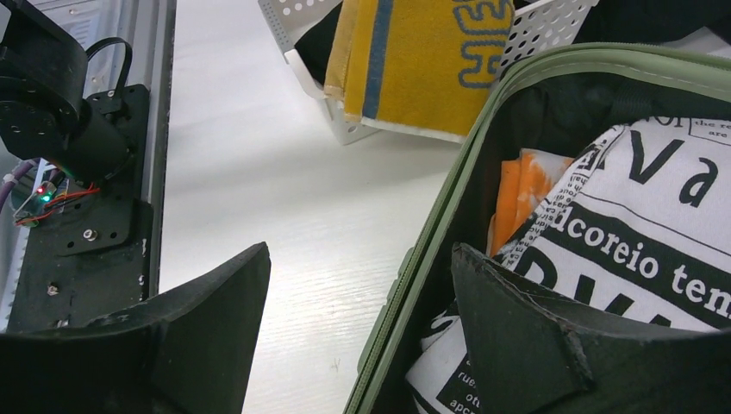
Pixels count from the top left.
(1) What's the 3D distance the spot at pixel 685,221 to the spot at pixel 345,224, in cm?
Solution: Around 23.3 cm, point to point.
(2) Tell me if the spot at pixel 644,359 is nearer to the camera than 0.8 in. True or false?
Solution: False.
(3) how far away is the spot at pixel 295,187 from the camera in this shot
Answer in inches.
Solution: 13.9 in from the camera.
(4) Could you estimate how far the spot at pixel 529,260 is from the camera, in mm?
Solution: 217 mm, roughly.
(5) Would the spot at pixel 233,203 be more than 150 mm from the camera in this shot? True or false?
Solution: True.
